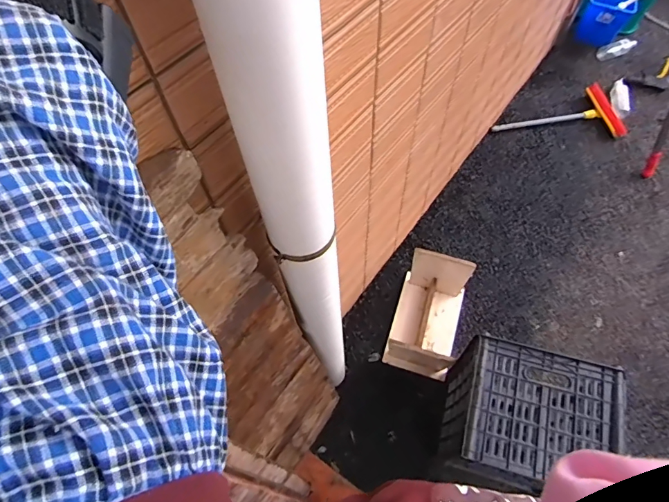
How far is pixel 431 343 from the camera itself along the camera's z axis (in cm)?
144.3

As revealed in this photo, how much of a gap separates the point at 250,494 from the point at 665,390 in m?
1.331

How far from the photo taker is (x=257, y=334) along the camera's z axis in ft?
2.413

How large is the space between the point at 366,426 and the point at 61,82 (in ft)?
4.374

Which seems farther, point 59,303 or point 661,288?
point 661,288

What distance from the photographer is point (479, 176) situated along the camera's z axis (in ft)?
5.765

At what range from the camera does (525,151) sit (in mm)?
1819

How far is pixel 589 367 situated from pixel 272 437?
751 millimetres

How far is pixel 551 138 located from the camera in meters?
1.844

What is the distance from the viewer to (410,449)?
1294mm

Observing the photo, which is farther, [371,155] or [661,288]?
[661,288]

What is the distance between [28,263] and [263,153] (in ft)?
1.186

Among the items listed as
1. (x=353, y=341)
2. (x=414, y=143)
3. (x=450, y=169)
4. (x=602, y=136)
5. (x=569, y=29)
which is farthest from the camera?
(x=569, y=29)

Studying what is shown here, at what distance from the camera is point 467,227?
166.3 cm

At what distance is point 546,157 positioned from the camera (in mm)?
1803

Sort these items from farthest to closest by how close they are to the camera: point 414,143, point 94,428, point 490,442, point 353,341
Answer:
point 353,341
point 414,143
point 490,442
point 94,428

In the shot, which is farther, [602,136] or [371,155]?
[602,136]

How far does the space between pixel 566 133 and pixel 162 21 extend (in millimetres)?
1906

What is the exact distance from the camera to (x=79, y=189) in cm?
17.9

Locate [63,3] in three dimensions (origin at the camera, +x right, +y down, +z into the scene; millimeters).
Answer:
(-123, -112, 194)

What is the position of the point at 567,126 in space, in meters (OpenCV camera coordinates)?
(1.038, -0.554, 1.860)

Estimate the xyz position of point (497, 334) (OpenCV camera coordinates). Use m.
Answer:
(0.571, 0.290, 1.463)

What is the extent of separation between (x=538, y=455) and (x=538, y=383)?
0.489 feet
